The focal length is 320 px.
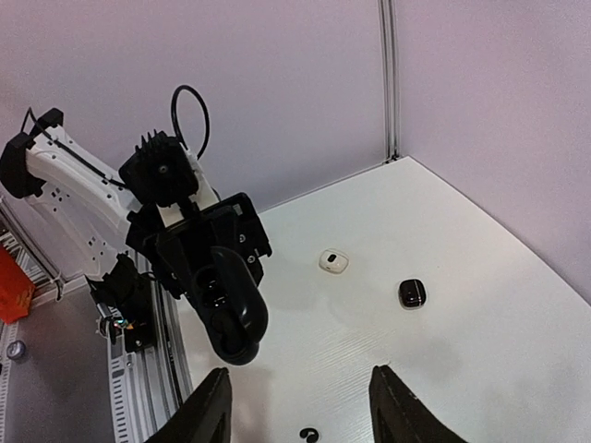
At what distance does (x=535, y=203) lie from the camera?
1.632ft

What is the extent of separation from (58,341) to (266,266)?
533mm

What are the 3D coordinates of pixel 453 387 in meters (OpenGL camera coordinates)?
(0.235, -0.249, -0.386)

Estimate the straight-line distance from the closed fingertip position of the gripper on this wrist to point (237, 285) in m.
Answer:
0.075

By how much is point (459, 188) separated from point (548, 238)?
0.869ft

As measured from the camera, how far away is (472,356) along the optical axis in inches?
16.28

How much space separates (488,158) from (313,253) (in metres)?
0.428

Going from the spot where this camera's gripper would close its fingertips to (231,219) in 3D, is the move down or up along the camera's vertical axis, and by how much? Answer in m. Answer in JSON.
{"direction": "up", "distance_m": 0.054}

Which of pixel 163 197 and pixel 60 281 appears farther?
pixel 60 281

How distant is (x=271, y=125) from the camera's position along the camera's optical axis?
727 millimetres

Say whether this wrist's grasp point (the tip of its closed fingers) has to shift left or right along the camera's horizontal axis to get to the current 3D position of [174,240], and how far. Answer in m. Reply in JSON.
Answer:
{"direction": "left", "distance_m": 0.096}

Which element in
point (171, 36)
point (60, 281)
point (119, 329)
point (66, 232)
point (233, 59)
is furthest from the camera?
point (60, 281)

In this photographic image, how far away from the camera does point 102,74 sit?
500mm

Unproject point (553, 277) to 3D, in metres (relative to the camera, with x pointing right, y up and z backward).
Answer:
(0.507, -0.112, -0.472)

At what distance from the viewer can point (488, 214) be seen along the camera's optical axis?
2.083ft

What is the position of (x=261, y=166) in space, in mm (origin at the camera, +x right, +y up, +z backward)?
(-88, 136, -782)

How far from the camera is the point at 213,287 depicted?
0.178 meters

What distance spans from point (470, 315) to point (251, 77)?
641 mm

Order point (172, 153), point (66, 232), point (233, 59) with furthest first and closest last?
point (233, 59), point (66, 232), point (172, 153)

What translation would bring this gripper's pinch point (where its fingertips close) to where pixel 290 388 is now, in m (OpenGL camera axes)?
(-0.011, -0.205, -0.346)

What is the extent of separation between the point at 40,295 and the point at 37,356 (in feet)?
0.698

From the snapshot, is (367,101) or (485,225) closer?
(485,225)

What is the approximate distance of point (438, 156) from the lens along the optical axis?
736 mm

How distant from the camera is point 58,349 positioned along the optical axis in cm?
53.2

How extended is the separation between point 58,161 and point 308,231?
51.4 centimetres

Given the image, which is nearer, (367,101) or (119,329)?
(119,329)

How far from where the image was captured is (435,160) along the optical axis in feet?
2.475
